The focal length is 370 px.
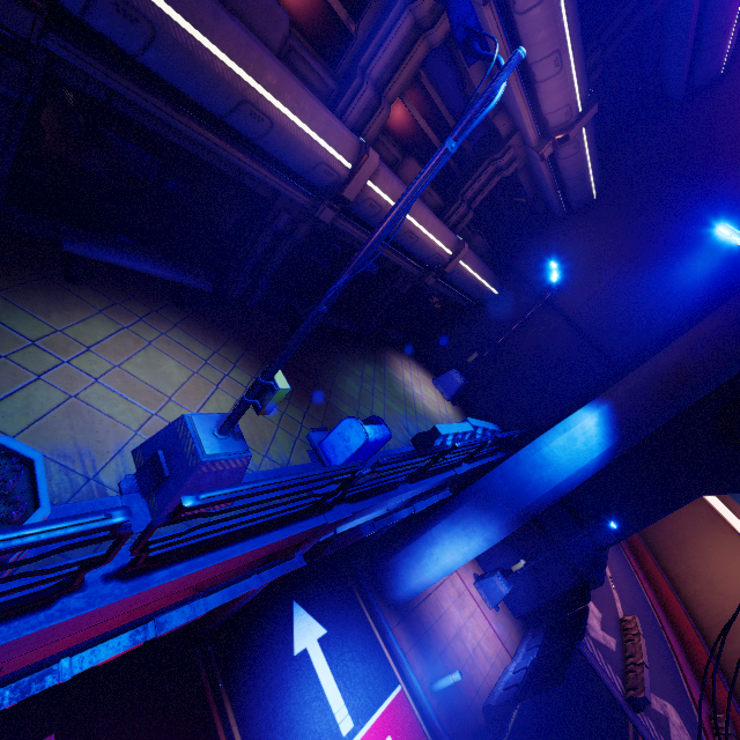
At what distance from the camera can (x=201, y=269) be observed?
780cm

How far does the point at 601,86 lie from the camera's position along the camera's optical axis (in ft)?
36.9

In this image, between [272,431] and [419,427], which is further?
[419,427]

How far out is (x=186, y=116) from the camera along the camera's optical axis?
559 cm

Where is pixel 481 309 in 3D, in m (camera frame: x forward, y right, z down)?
(15.81, 4.77, -2.59)

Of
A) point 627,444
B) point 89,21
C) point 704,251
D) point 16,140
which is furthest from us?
point 704,251

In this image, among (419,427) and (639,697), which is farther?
(639,697)

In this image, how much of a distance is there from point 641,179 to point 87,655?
17.9 m

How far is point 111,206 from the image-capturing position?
22.2 ft

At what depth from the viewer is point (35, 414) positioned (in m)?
4.38

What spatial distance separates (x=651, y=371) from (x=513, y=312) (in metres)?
5.57

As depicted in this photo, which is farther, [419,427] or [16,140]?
[419,427]

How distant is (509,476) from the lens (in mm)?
10039

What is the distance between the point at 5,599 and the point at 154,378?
137 inches

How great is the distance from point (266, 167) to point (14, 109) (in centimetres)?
343

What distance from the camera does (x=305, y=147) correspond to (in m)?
6.51

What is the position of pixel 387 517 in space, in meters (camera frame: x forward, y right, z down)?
(6.99, 0.34, 2.79)

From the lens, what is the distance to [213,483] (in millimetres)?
4613

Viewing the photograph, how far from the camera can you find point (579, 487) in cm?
1462

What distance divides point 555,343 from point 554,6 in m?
10.1

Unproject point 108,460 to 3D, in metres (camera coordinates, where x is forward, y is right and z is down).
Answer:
(4.55, -3.22, 1.12)

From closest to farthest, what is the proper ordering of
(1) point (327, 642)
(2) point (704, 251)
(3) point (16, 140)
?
(3) point (16, 140), (1) point (327, 642), (2) point (704, 251)

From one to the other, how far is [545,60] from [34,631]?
12.0 metres
